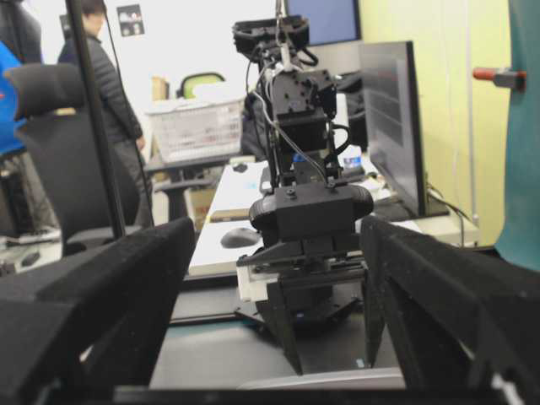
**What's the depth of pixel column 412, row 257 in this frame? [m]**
Its depth is about 0.118 metres.

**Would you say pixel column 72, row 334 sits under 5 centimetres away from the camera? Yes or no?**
No

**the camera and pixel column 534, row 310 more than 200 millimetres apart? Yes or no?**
No

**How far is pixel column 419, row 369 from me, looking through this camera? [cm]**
I'd say 11.9 centimetres.

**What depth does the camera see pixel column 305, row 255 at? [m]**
0.435 metres from the camera.

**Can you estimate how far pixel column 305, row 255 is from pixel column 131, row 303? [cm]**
32.0 centimetres

